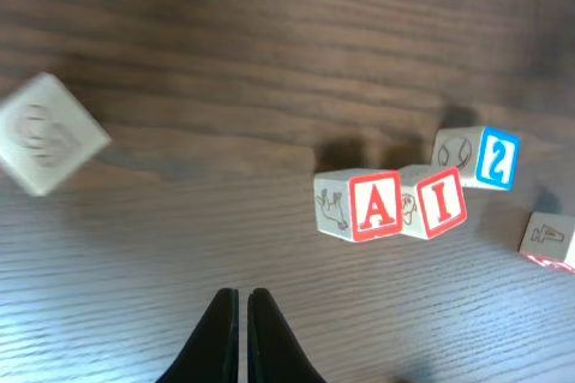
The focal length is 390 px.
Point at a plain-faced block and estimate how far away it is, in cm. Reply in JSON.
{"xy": [40, 133], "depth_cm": 12.7}
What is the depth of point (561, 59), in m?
0.27
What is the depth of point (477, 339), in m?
0.25
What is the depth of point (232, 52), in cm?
18.3
